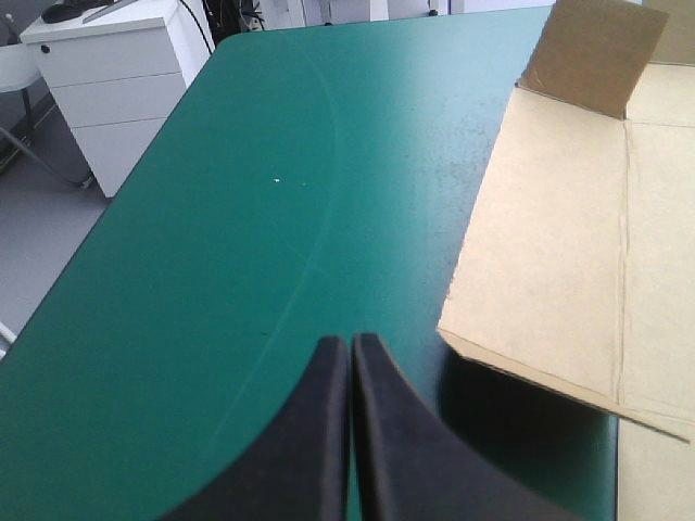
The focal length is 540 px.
How far does the camera sit from the teal-green cover @ column 272, row 217? Use a full sentence. Answer: The picture puts the teal-green cover @ column 272, row 217 at a depth of 0.431 metres.
Tell me the distance between the camera and pixel column 217, row 34. Use a full sentence. Answer: The distance between the lens and pixel column 217, row 34 is 2.152 metres.
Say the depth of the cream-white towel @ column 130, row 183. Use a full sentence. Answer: I'd need a view that shows the cream-white towel, and this one doesn't.
i need the depth for pixel column 147, row 296
Use a full sentence. Answer: The camera is separated from pixel column 147, row 296 by 0.382 metres.
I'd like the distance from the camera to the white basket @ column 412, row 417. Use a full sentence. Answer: This photo doesn't show any white basket.
